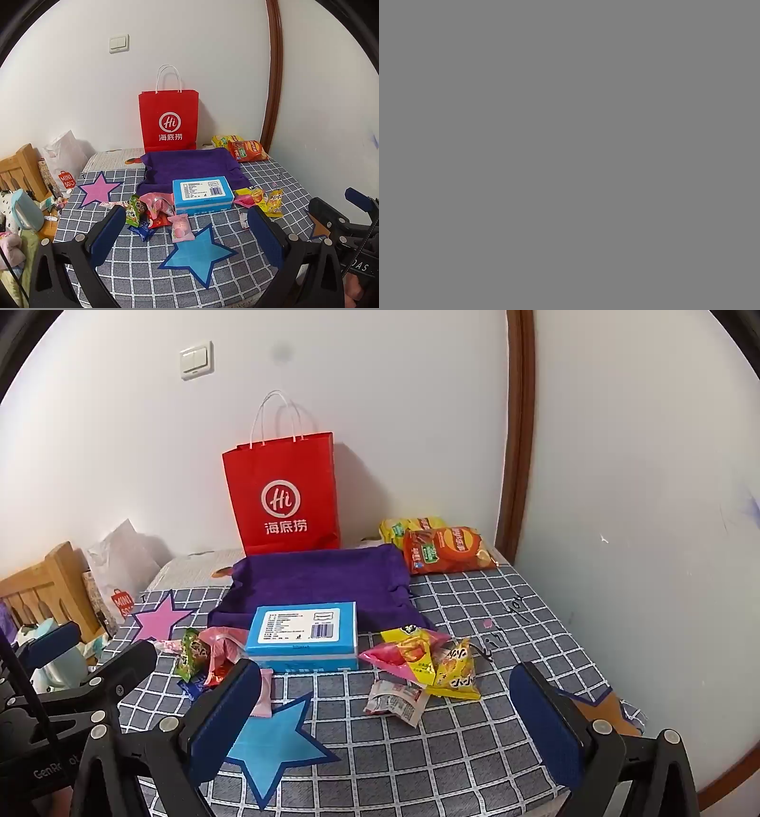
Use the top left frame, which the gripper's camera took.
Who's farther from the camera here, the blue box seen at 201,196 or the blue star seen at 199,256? The blue box.
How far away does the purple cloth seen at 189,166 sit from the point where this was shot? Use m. About 0.559 metres.
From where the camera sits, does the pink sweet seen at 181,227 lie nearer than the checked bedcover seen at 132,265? No.
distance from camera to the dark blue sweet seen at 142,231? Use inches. About 12.0 inches.
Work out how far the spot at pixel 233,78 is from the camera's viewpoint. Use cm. About 59.6 centimetres.
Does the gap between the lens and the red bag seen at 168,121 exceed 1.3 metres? No.
